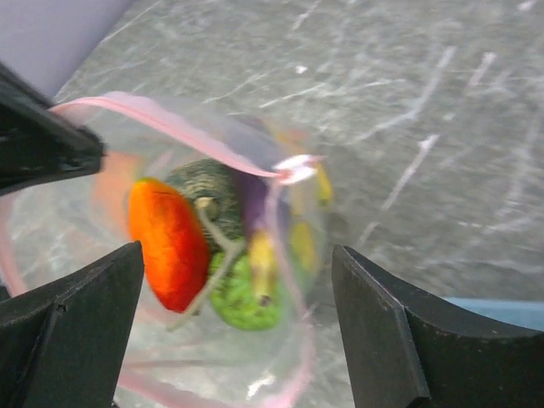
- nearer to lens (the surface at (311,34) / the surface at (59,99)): surface at (311,34)
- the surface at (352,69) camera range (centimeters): 47.1
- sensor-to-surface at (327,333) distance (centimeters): 38.2
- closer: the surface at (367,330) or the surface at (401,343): surface at (401,343)
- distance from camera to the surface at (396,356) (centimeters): 8.5
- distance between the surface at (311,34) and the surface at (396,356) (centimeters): 48.7
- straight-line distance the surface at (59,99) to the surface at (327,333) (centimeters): 51.4
